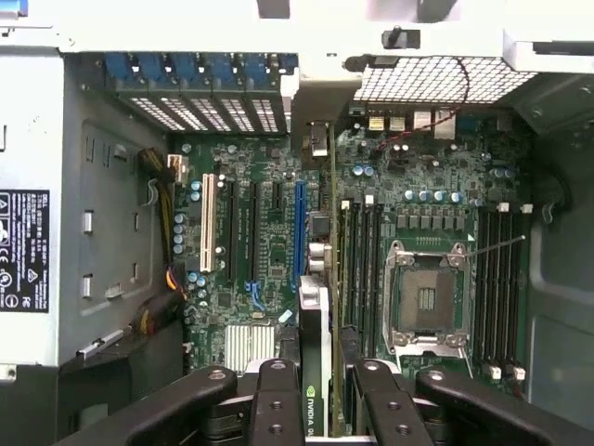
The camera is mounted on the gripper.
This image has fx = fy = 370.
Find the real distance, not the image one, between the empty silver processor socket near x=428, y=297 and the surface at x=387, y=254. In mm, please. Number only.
54

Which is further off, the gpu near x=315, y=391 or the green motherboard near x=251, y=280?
green motherboard

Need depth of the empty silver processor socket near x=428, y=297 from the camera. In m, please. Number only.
0.329

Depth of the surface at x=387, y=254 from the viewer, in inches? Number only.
13.0

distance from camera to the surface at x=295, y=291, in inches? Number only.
13.0

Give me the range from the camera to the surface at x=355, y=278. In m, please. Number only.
0.331

